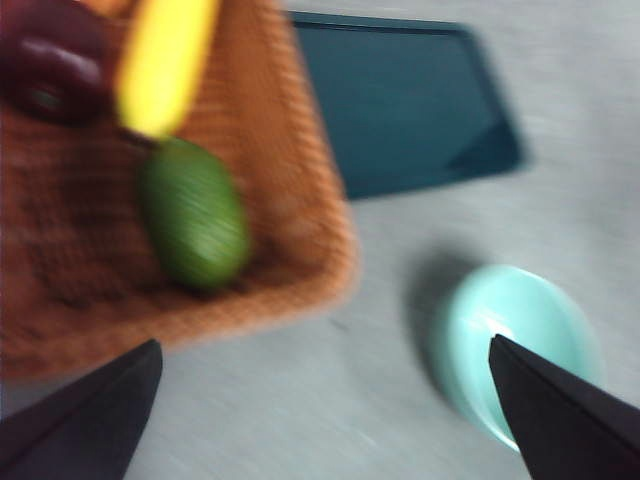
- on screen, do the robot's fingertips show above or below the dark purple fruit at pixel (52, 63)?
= below
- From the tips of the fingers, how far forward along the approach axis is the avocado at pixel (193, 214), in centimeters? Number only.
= 12.6
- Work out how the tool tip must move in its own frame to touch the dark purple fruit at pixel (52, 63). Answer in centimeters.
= left 13.9, up 7.4, forward 14.0
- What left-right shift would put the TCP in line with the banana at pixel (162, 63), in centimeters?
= left 9.9
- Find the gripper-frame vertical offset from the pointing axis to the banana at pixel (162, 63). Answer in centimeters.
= up 7.5
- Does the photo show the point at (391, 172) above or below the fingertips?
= above
